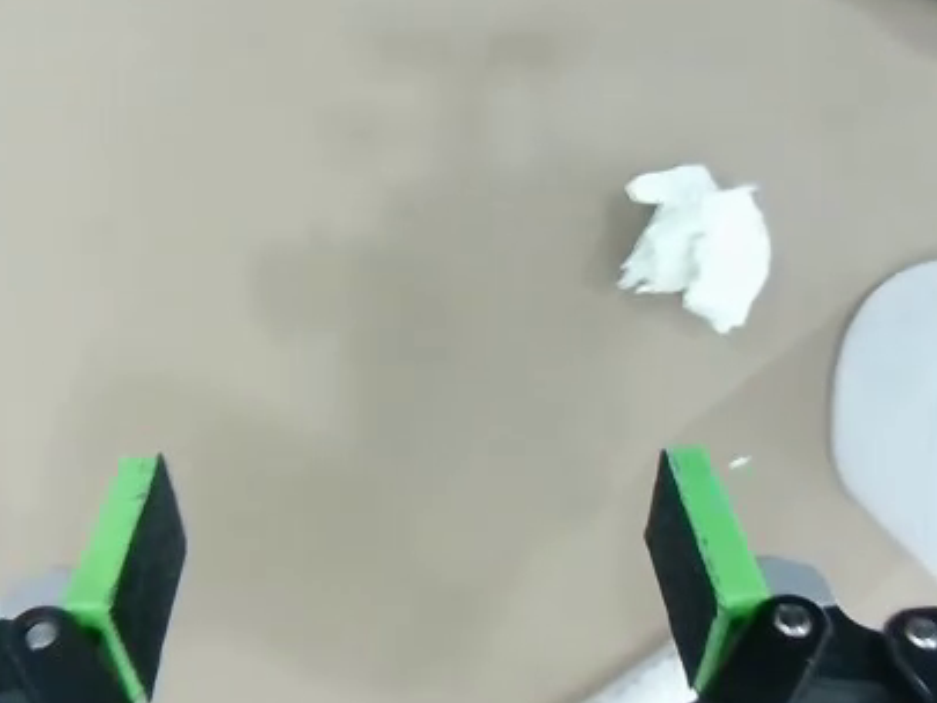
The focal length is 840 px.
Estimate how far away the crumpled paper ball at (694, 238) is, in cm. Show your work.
Real size ≈ 5.3 cm
Edge pixels: (672, 295), (717, 181)
Size in the image = sqrt((717 - 672)^2 + (295 - 181)^2) = 123 px
Distance from the camera = focal length * real size / size in the image = 840 * 5.3 / 123 = 36.2 cm
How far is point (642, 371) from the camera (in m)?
0.366
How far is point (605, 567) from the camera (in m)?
0.380
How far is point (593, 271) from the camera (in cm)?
35.8
